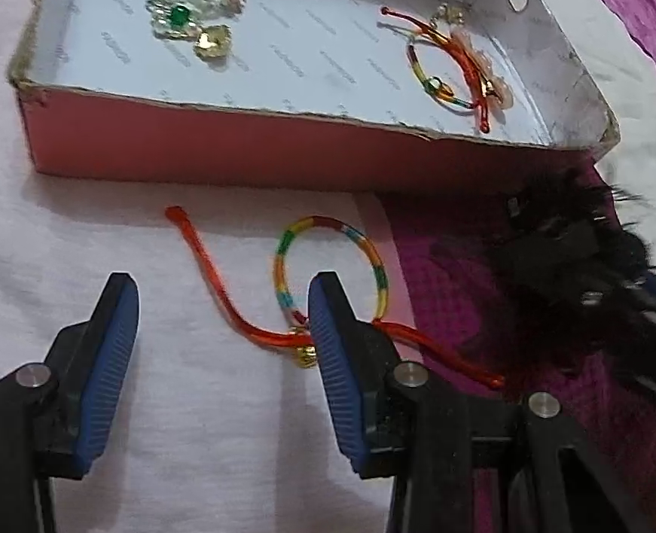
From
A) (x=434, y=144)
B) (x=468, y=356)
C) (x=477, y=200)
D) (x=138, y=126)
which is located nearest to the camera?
(x=138, y=126)

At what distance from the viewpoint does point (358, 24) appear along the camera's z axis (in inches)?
8.97

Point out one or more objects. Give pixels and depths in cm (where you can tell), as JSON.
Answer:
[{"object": "pink box", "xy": [264, 149], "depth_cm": 13.7}, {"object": "rainbow bracelet", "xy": [328, 269]}, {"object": "green bead bracelet", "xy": [195, 6]}]

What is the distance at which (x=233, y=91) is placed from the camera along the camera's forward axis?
17.6 cm

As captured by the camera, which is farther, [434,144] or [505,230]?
[505,230]

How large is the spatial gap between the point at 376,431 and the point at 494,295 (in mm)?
129

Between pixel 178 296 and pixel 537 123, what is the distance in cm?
23.4

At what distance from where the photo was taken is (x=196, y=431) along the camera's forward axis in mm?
127

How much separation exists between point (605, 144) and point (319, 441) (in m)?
0.187

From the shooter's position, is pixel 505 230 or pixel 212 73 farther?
pixel 505 230

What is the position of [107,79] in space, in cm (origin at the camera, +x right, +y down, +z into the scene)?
(-8.5, -7.2, 15.5)

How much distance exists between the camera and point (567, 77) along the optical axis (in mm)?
238

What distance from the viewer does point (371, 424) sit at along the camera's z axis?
7.6 cm

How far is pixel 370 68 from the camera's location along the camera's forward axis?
8.43 inches

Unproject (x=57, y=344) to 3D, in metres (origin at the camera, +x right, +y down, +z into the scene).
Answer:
(-0.053, 0.018, 0.081)

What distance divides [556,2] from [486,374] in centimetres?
38.5

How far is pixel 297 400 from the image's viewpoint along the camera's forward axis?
0.466 ft

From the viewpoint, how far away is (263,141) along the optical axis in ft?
0.437
